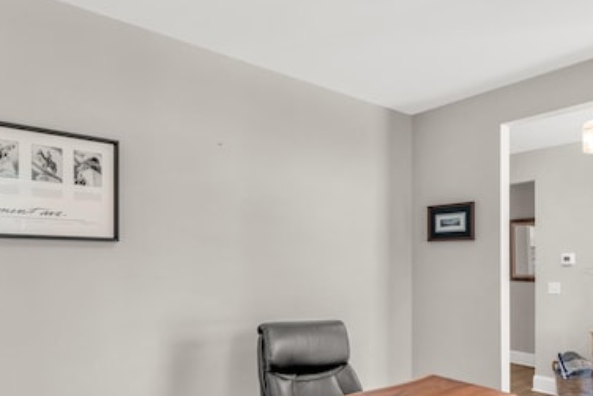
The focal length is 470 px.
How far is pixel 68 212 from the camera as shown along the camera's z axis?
2.46m

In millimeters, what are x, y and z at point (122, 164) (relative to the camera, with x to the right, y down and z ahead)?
(-896, -160, 2642)

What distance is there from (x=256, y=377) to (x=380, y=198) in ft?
5.49

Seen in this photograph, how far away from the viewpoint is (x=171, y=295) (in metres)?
2.69

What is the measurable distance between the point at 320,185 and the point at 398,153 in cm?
88

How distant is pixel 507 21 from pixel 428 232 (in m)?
1.77

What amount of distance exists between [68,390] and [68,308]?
395mm

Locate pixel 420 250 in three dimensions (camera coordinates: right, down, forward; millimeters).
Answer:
(1043, 440, 3787)

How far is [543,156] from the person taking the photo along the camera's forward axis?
15.7 ft

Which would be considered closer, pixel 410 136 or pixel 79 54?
pixel 79 54

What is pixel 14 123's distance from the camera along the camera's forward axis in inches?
94.0

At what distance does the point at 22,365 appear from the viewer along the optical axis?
7.45 feet

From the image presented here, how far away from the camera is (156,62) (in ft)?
9.17

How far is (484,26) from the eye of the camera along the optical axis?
2486 millimetres

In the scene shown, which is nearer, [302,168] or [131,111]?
[131,111]

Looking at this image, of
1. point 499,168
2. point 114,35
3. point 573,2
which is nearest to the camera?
point 573,2

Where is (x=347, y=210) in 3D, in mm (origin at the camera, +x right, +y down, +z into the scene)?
(401, 104, 3513)

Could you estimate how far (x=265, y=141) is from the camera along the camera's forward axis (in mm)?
3155

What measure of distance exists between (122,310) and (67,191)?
0.65 m

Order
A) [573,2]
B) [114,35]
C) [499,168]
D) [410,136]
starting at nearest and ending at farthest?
[573,2]
[114,35]
[499,168]
[410,136]

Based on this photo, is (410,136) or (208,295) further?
(410,136)

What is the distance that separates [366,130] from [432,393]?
2.16 meters

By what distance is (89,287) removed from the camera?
247 centimetres
